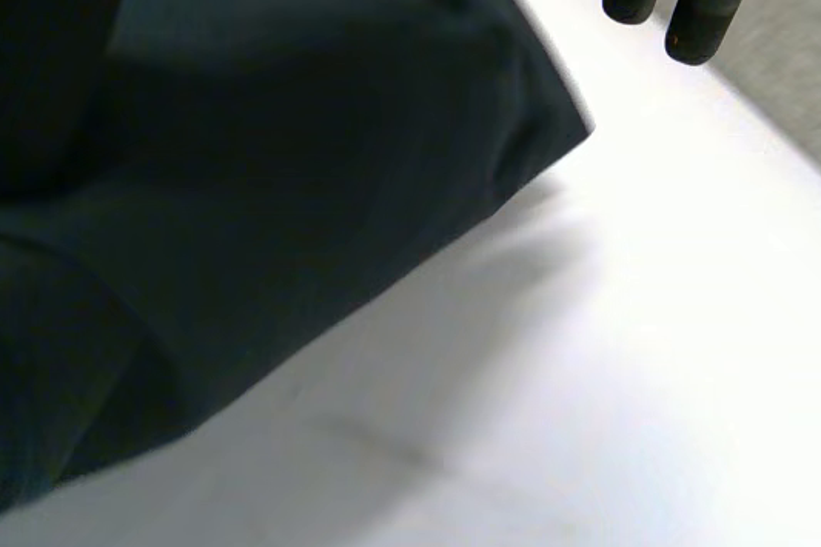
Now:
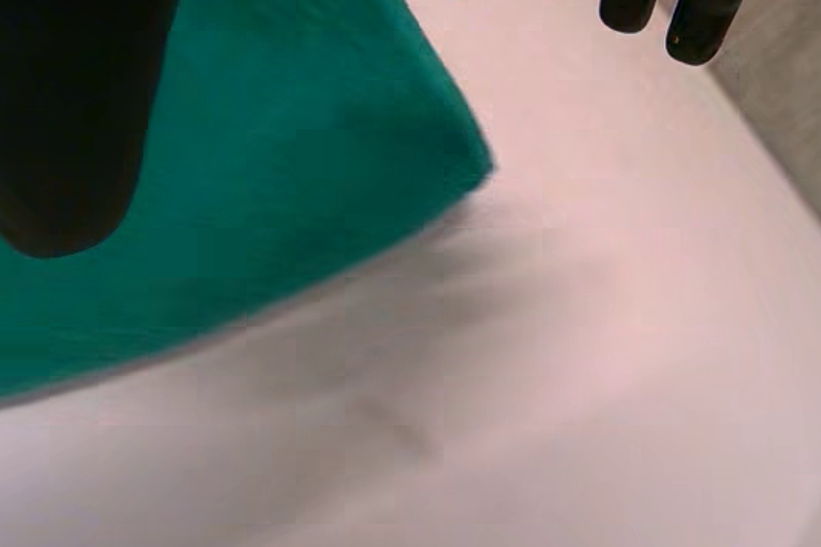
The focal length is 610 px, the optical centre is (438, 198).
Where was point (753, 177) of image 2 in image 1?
[713, 97]
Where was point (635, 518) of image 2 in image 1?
[725, 497]
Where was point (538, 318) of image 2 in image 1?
[542, 267]
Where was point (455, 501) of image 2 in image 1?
[499, 536]
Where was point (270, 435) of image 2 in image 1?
[194, 503]
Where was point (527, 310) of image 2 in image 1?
[527, 260]
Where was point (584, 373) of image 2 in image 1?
[613, 326]
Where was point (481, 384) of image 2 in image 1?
[494, 362]
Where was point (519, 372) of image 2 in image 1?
[538, 338]
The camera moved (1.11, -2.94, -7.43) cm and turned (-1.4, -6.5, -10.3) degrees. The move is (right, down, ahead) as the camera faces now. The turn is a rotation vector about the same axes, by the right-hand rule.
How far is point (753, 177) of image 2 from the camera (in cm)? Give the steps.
Same point in image 1: (713, 97)
Lens distortion: small
With the camera's turn undone = (713, 97) rotated by (1.4, 6.5, 10.3) degrees = (818, 136)
Disparity in x = 818 − 753 = 65 px
Pixels from centre = 818 − 438 = 380 px
Depth = (focal length × move right − pixels from centre × move ahead) / disparity = (610 × 1.11 − 380 × (-7.43)) / 65 = (677.1 − (-2823.4)) / 65 = 3500.5 / 65 = 53.9 cm
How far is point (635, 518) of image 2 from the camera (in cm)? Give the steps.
Same point in image 1: (725, 497)
Lens distortion: small
With the camera's turn undone = (725, 497) rotated by (1.4, 6.5, 10.3) degrees = (749, 550)
Disparity in x = 749 − 635 = 114 px
Pixels from centre = 749 − 438 = 311 px
Depth = (focal length × move right − pixels from centre × move ahead) / disparity = (610 × 1.11 − 311 × (-7.43)) / 114 = (677.1 − (-2310.73)) / 114 = 2987.83 / 114 = 26.2 cm
